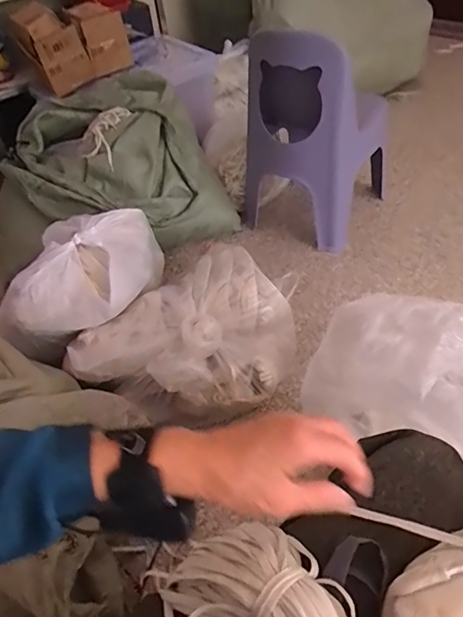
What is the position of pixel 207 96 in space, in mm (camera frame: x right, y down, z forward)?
(-82, -738, 1598)

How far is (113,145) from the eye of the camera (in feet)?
3.736

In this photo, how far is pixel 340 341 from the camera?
69.8cm

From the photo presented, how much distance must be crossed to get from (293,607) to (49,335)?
2.439ft

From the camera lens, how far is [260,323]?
95.2 cm

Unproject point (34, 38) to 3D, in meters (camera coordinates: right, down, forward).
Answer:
(-0.488, -0.670, 1.140)

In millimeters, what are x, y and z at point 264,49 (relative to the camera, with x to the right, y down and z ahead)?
(77, -600, 1061)

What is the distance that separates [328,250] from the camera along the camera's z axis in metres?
1.313

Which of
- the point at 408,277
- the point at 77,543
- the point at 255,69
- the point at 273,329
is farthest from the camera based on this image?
the point at 408,277

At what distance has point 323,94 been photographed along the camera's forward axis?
1060 millimetres

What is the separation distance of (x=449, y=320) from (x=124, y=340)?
1.893 ft

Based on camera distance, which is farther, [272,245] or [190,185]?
[272,245]

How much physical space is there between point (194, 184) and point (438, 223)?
741 millimetres

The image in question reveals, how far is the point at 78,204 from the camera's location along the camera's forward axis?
121.7cm

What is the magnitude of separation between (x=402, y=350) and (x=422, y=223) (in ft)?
2.880

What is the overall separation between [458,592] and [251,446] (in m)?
0.180

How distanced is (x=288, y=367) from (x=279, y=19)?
1279 millimetres

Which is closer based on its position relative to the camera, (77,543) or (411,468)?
(411,468)

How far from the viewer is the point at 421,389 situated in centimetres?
58.6

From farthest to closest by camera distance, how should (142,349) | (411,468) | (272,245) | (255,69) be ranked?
(272,245), (255,69), (142,349), (411,468)

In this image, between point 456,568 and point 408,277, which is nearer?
point 456,568

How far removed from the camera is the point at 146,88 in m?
1.186

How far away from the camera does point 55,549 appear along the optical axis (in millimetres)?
652
